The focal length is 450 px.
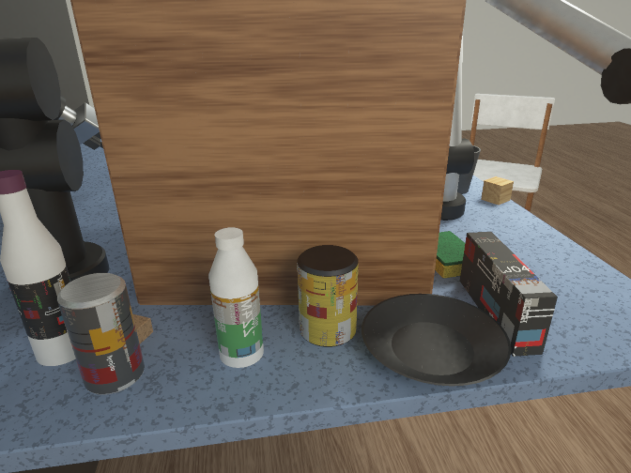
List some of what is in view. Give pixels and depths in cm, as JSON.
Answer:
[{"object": "plate", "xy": [436, 340], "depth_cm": 57.1}, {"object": "bottle", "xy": [236, 301], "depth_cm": 49.6}, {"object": "can", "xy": [328, 295], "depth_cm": 52.9}, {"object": "box", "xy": [508, 292], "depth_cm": 54.9}]

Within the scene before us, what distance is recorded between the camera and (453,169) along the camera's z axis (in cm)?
87.2

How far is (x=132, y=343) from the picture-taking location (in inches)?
19.62

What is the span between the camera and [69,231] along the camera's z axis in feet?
2.213

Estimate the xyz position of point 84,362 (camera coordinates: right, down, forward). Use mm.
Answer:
(-245, 134, 478)

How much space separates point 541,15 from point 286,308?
0.574 m

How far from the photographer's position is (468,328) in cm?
58.3

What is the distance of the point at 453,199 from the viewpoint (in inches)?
35.82

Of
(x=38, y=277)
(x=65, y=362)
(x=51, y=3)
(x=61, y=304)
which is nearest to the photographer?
(x=61, y=304)

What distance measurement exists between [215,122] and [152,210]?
0.148 meters

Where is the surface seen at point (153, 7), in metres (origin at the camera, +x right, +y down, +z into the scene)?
(-0.174, -0.246, 0.485)

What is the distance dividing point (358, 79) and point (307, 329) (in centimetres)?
30.3

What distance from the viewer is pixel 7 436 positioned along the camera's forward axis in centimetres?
45.1

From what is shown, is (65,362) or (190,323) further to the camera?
(190,323)

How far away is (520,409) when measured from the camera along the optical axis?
163.2 centimetres

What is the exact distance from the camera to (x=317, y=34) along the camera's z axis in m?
0.494

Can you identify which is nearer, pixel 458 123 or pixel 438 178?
pixel 438 178

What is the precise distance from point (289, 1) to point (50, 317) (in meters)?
0.441
